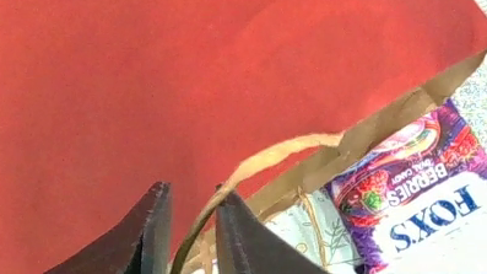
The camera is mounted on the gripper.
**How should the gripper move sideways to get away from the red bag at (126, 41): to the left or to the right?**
right

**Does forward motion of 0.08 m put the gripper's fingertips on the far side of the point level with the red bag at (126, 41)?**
No.

